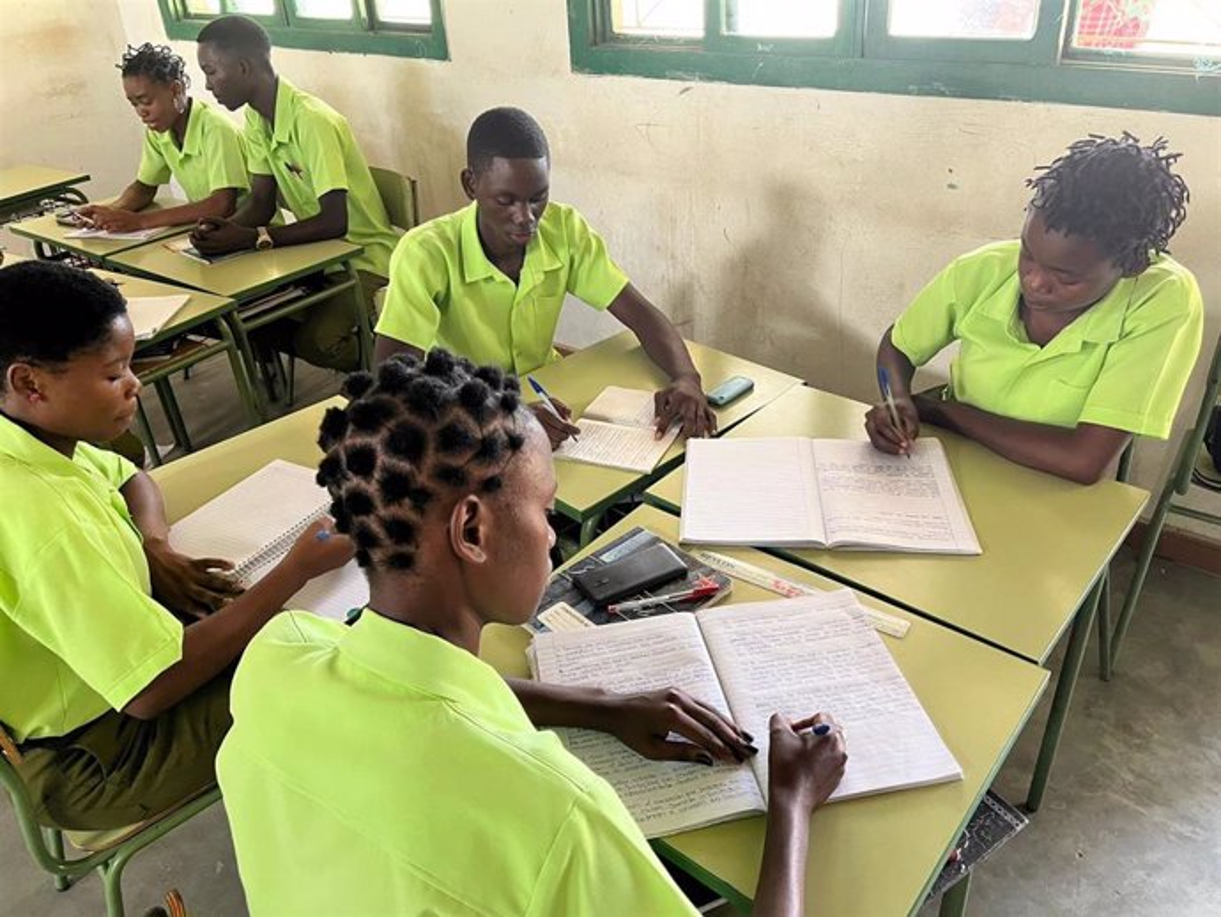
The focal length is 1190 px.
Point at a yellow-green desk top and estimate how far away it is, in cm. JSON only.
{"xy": [1004, 519], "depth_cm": 160.3}
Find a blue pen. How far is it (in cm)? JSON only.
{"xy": [890, 400], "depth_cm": 181.4}
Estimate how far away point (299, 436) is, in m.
1.90
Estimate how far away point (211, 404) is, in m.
3.38
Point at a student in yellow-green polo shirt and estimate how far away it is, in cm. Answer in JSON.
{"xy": [298, 176], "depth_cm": 311.4}
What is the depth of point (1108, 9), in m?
2.05
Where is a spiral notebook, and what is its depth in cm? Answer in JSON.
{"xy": [271, 535], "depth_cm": 165.9}
